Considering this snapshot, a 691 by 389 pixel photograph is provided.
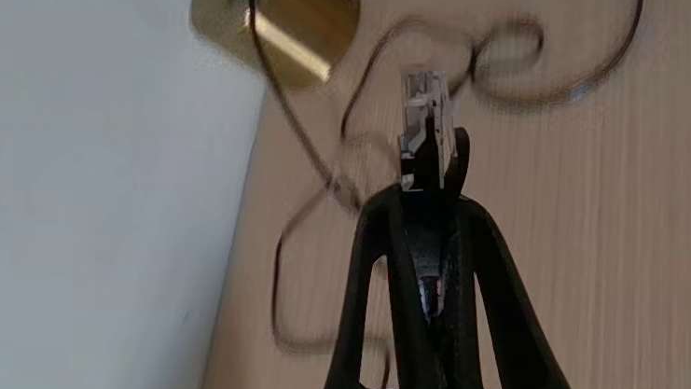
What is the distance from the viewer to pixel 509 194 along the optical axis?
40.6 cm

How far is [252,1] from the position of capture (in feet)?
1.62

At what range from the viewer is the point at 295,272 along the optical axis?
1.664 ft

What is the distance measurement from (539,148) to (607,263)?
0.09 metres

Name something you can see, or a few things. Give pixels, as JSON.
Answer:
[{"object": "ethernet cable", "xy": [419, 108]}]

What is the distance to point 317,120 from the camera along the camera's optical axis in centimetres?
55.6

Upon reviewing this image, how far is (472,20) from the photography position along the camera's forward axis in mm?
479

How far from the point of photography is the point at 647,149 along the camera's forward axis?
1.175ft

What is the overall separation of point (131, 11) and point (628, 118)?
0.40 meters

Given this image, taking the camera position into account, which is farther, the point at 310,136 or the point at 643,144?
the point at 310,136

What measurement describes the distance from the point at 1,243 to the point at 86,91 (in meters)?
0.13

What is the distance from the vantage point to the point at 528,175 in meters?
0.40

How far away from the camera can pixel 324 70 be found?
1.831ft

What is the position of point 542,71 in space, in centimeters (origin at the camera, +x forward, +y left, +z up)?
(42.3, -13.8, 8.6)

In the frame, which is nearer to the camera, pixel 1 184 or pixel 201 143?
pixel 1 184

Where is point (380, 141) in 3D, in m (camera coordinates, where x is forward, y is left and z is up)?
(0.497, -0.029, 0.043)

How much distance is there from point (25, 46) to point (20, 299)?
0.19 metres
